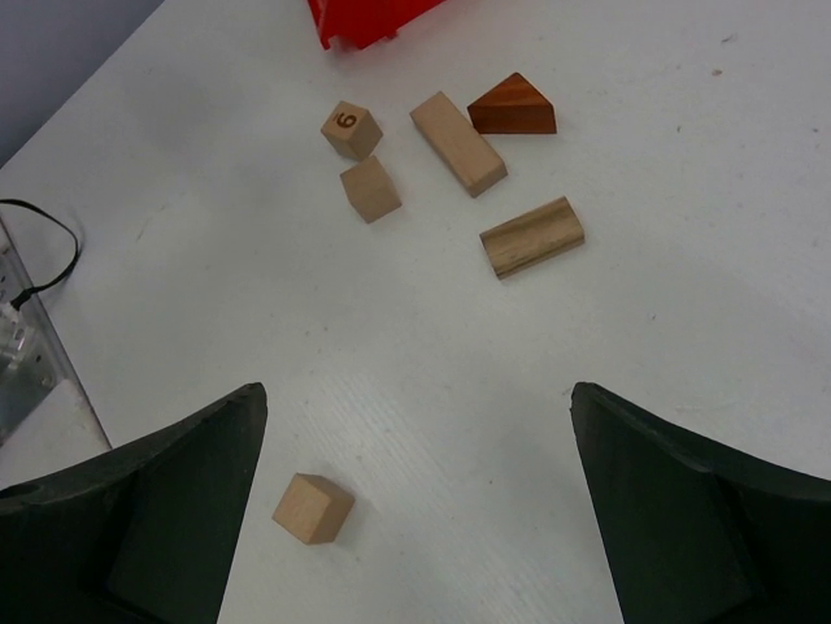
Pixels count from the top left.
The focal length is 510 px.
Input: Compute the lateral displacement of the lone cube from the center of the fingertips. I need it in cm.
Output: left: 6.3 centimetres
Input: How much farther forward along the gripper's pointing direction is the lone cube than the fingertips, in cm?
Output: about 2.1 centimetres
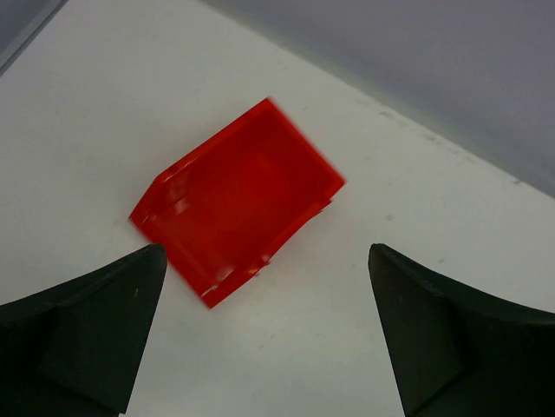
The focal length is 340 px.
Input: Compute the lateral displacement of the bin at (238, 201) from the center of the fingertips. I need it in cm.
Output: left: 4.1 centimetres
Input: How much farther forward along the gripper's pointing direction is the bin than the fingertips, in cm?
Output: about 18.4 centimetres
